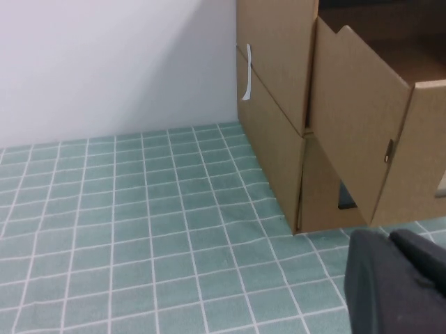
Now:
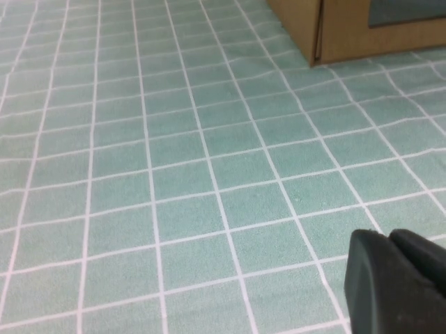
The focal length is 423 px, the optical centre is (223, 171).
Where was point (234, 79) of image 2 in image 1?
[230, 245]
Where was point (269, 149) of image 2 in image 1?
[259, 325]
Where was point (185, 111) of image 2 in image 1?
[189, 279]
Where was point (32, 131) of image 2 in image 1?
[59, 298]
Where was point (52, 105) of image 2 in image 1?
[75, 268]
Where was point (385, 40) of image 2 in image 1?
[353, 216]
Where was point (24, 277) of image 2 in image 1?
out of view
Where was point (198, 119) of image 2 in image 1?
[200, 289]
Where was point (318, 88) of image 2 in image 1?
[299, 259]
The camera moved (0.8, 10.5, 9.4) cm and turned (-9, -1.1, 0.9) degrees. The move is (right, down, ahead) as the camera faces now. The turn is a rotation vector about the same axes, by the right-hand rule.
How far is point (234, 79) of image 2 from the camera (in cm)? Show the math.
Same point in image 1: (230, 245)
Lens distortion: small
With the camera's turn undone = (230, 245) rotated by (9, 1.1, -0.9) degrees = (239, 178)
Shift in y = 178 - 79 = 99 px
Pixels from centre = 178 - 171 = 7 px
Depth = (focal length * move down - pixels from centre * move ahead) / shift = (423 * 10.5 - 7 * 9.4) / 99 = (4441.5 - 65.8) / 99 = 4375.7 / 99 = 44.2 cm
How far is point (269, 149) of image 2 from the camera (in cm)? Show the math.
Same point in image 1: (259, 325)
Lens distortion: small
With the camera's turn undone = (259, 325) rotated by (9, 1.1, -0.9) degrees = (267, 253)
Shift in y = 253 - 149 = 104 px
Pixels from centre = 253 - 171 = 82 px
Depth = (focal length * move down - pixels from centre * move ahead) / shift = (423 * 10.5 - 82 * 9.4) / 104 = (4441.5 - 770.8) / 104 = 3670.7 / 104 = 35.3 cm
